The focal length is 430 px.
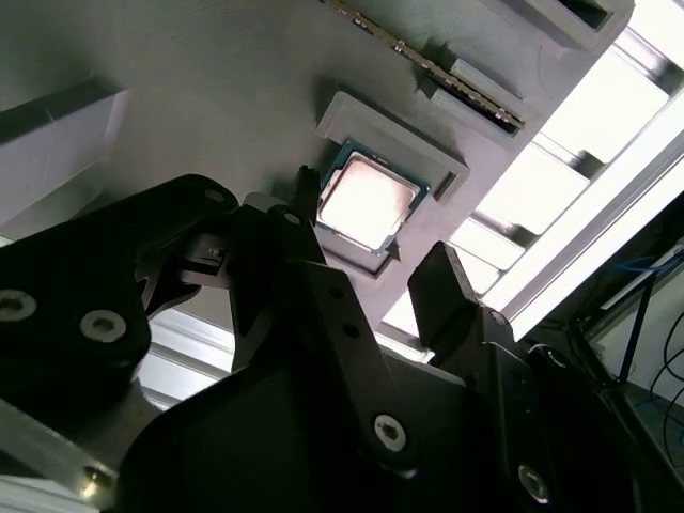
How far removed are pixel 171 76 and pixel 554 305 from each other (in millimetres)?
203

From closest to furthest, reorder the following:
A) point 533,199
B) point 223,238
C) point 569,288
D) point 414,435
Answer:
1. point 414,435
2. point 223,238
3. point 533,199
4. point 569,288

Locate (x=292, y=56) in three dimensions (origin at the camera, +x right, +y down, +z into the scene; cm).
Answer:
(-1.7, -7.0, 15.0)

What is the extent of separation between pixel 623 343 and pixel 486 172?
1.264m

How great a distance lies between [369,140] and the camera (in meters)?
0.156

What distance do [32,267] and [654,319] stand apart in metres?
1.410

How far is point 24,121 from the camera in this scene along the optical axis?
116 mm

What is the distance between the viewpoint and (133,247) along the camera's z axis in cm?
8.3

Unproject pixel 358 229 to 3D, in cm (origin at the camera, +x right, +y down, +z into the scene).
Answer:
(0.7, -1.0, 17.1)

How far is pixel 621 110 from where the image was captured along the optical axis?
16.3 centimetres

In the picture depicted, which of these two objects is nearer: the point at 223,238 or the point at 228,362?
the point at 223,238

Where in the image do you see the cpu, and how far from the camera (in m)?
[369,199], 0.164 m

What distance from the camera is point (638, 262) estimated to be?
3.761 ft

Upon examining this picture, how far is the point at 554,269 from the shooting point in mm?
205

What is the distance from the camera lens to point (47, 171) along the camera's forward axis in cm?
13.3

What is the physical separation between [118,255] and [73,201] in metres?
0.129

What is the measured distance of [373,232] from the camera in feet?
0.565

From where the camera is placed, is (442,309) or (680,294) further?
(680,294)
